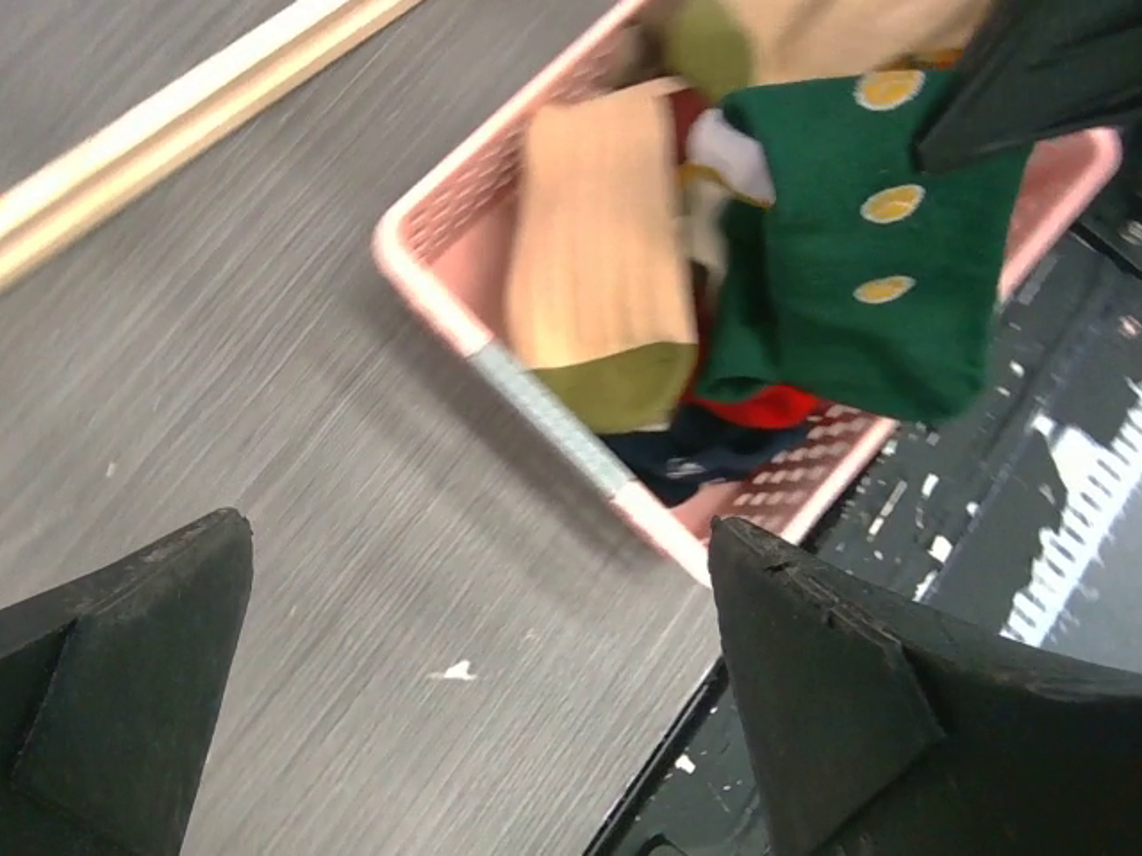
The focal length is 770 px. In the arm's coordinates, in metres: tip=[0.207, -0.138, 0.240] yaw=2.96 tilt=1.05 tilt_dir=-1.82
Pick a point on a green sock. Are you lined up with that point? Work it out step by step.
Green sock: pixel (860, 316)
Going straight down, the gripper lands at: (430, 553)
Offset right in the image ≈ 0.155 m
Offset up in the image ≈ 0.084 m
Image right, in the arm's axes = (cos(yaw), sin(yaw)) = (cos(2.96), sin(2.96)) = (-0.984, 0.181)
Image up, in the arm's axes = (-sin(yaw), cos(yaw)) = (-0.181, -0.984)
Move = offset right × image right + offset up × image up = 0.155 × (-0.984, 0.181) + 0.084 × (-0.181, -0.984) = (-0.168, -0.055) m
Target = tip + move = (0.207, -0.138) + (-0.168, -0.055) = (0.039, -0.193) m
Length of the move = √((-0.168)² + (-0.055)²) = 0.177 m
Lined up (within 0.02 m)? 0.177 ≥ 0.02, so no
